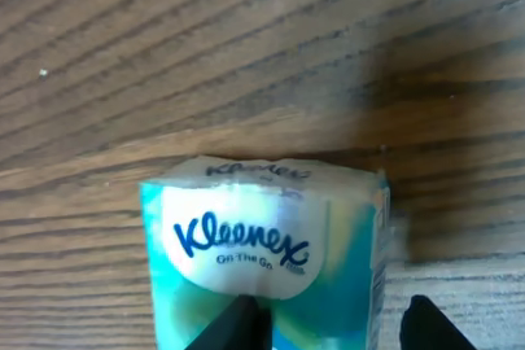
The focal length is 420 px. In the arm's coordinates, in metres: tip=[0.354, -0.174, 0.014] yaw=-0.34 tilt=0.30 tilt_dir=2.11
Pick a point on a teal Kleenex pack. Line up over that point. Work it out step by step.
Teal Kleenex pack: pixel (263, 266)
Where the gripper would land: (318, 319)
Gap right in the picture ≈ -0.011 m
Gap up in the picture ≈ 0.015 m
Picture right, in the arm's axes = (cos(yaw), sin(yaw)) = (cos(-0.34), sin(-0.34)) = (0.943, -0.333)
Picture up, in the arm's axes = (-sin(yaw), cos(yaw)) = (0.333, 0.943)
Move = gap right × picture right + gap up × picture up = -0.011 × (0.943, -0.333) + 0.015 × (0.333, 0.943) = (-0.005, 0.018) m
New position = tip + move = (0.354, -0.174) + (-0.005, 0.018) = (0.349, -0.156) m
Length of the move = √((-0.005)² + 0.018²) = 0.019 m
Lined up to begin with (within 0.02 m)? 0.019 < 0.02, so yes
